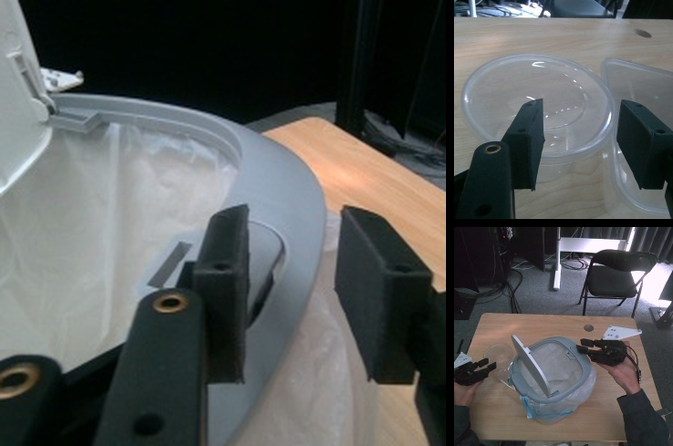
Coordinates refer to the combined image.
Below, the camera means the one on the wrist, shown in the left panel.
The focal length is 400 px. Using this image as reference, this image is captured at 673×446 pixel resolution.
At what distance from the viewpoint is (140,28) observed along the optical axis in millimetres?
1172

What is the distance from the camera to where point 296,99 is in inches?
62.53

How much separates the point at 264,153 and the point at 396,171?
46.5 centimetres

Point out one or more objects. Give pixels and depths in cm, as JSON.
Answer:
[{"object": "crinkled translucent liner", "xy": [47, 279], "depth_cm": 27.5}]

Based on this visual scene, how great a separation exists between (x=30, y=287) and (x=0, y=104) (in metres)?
0.120

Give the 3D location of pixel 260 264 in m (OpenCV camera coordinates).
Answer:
(0.011, 0.012, 0.117)

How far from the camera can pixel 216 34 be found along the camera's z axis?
1.286 metres

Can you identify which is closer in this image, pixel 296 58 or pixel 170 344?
pixel 170 344

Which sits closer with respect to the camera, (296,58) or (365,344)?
(365,344)

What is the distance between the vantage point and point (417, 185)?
0.536 meters

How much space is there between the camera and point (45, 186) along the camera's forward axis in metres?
0.247

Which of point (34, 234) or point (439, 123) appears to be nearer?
point (34, 234)

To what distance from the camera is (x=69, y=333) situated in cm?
30.1

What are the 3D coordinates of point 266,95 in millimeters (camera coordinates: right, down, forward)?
(167, -480, 1511)

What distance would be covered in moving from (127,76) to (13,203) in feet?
3.592

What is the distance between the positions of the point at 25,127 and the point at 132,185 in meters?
0.061

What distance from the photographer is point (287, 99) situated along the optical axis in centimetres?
156.9

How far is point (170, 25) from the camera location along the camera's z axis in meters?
1.206
